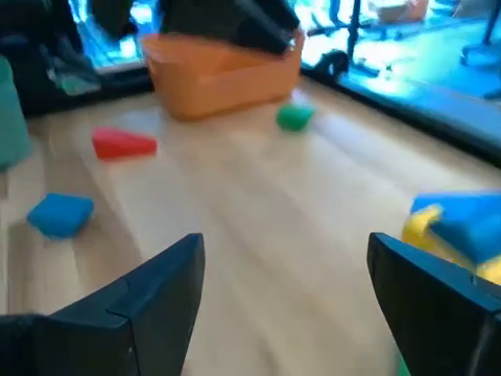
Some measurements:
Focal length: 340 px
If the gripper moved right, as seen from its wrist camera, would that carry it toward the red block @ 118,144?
no

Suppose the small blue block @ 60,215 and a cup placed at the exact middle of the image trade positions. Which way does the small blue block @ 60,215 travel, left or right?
right

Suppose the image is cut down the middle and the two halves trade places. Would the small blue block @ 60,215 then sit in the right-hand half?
yes

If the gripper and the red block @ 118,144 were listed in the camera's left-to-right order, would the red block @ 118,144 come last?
no

